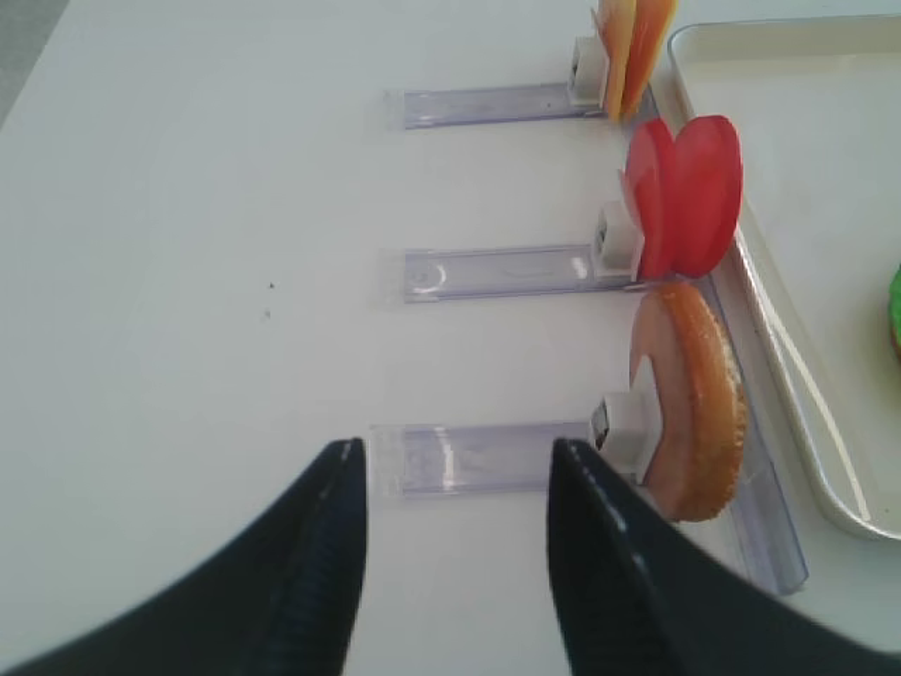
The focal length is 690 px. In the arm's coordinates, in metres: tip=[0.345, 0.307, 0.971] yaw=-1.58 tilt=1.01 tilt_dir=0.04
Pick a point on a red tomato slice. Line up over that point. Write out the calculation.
Red tomato slice: at (652, 154)
Spot straight below the gripper: (496, 665)
Error right in the picture ≈ 0.090 m
Error up in the picture ≈ 0.209 m
Picture right, in the arm's axes = (cos(yaw), sin(yaw)) = (cos(-1.58), sin(-1.58)) = (-0.009, -1.000)
Picture up, in the arm's axes = (-sin(yaw), cos(yaw)) = (1.000, -0.009)
Move = error right × picture right + error up × picture up = 0.090 × (-0.009, -1.000) + 0.209 × (1.000, -0.009) = (0.208, -0.092) m
Goal = tip + move = (0.345, 0.307) + (0.208, -0.092) = (0.553, 0.215) m
Distance to move = √(0.208² + (-0.092)²) = 0.227 m
Already lined up (within 0.02 m)? 0.227 ≥ 0.02, so no
